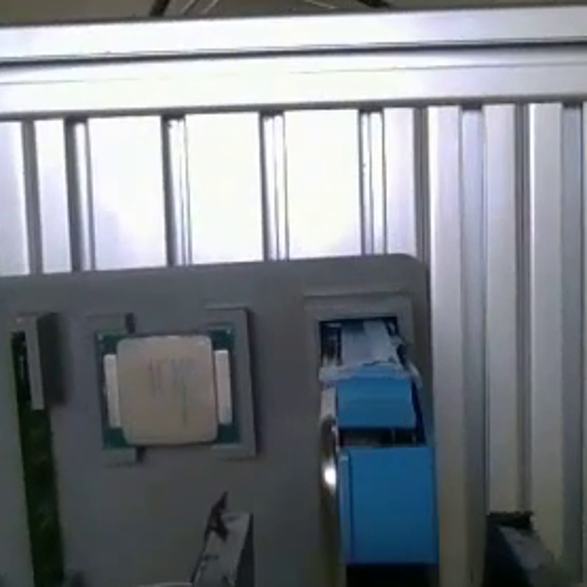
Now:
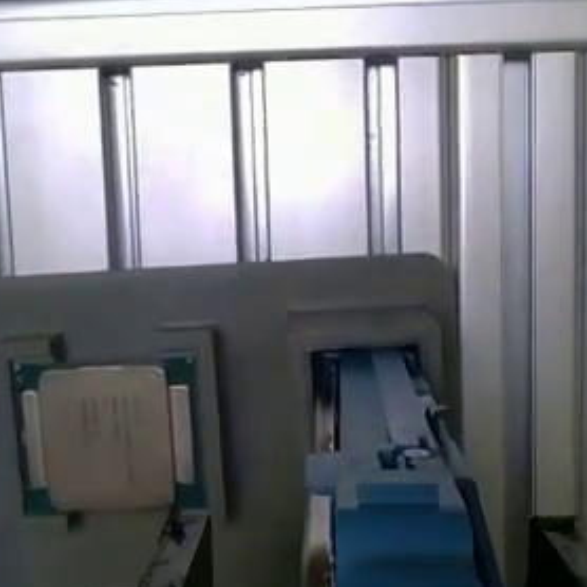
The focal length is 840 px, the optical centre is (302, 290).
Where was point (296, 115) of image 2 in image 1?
[308, 149]
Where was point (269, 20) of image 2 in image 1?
[287, 80]
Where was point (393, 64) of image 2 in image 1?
[380, 112]
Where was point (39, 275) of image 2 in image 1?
[113, 270]
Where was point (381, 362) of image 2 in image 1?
[370, 327]
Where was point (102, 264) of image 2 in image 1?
[161, 261]
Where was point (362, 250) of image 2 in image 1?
[356, 250]
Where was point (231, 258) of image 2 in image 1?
[258, 257]
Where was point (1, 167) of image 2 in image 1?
[86, 189]
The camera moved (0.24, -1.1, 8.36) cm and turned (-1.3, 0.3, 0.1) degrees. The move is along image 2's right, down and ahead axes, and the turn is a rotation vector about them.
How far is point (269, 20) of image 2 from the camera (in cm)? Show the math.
In image 1: (287, 80)
Lens distortion: small
With the camera's turn undone = (287, 80) rotated by (1.3, -0.3, -0.1) degrees = (282, 60)
Shift in y = 60 - 20 = 40 px
Pixels from centre = 60 - 290 = -230 px
Depth = (focal length * move down - pixels from centre * move ahead) / shift = (840 * (-1.1) - (-230) * 8.36) / 40 = (-924 - (-1922.8)) / 40 = 998.8 / 40 = 25.0 cm
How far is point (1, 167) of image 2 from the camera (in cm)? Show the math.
In image 1: (86, 189)
Lens distortion: small
With the camera's turn undone = (86, 189) rotated by (1.3, -0.3, -0.1) degrees = (80, 170)
Shift in x = 80 - 1 = 79 px
Pixels from centre = 80 - 302 = -222 px
Depth = (focal length * move right - pixels from centre * move ahead) / shift = (840 * 0.24 - (-222) * 8.36) / 79 = (201.6 - (-1855.92)) / 79 = 2057.52 / 79 = 26.0 cm
